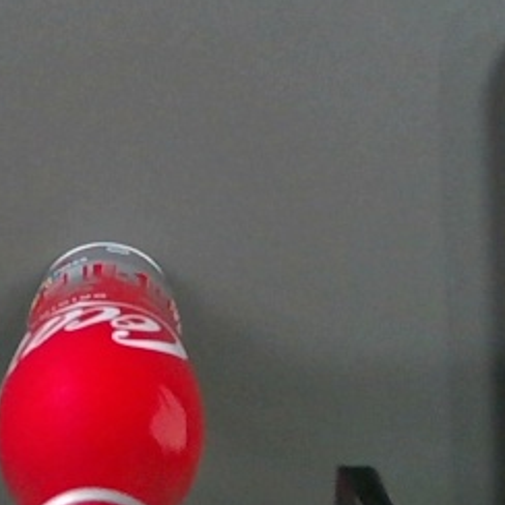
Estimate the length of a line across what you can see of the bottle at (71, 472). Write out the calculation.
Actual size ~ 3.9 cm
Edges: (3, 472), (193, 472)
Apparent size = 193 - 3 = 190 px
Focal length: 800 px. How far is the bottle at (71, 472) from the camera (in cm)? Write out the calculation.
Distance from the camera = focal length * actual size / apparent size = 800 * 3.9 / 190 = 16.4 cm
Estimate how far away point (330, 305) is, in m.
0.305
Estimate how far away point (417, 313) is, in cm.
30.8
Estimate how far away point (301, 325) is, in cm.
30.5
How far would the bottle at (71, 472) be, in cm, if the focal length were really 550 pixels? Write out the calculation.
Distance from the camera = focal length * actual size / apparent size = 550 * 3.9 / 190 = 11.3 cm
